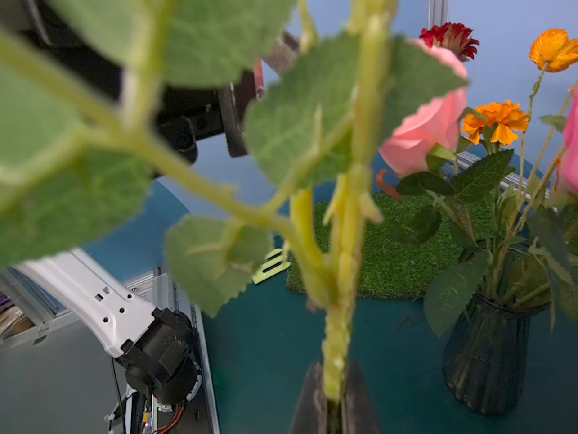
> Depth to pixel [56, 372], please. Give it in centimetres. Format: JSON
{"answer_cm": 61.5}
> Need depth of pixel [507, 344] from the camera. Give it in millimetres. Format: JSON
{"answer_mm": 324}
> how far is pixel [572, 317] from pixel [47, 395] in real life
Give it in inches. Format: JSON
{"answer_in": 29.9}
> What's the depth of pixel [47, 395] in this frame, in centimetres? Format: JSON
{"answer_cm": 58.2}
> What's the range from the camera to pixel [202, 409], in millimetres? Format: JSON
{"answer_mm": 485}
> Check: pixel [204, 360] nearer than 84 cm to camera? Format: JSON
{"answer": true}
